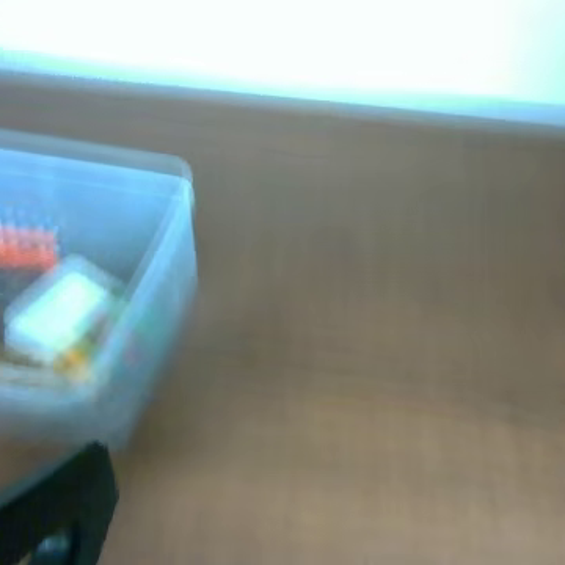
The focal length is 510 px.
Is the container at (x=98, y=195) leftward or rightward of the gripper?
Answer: left
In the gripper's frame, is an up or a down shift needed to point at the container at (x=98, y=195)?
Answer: down
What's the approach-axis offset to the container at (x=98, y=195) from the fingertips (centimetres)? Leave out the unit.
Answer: 31.4
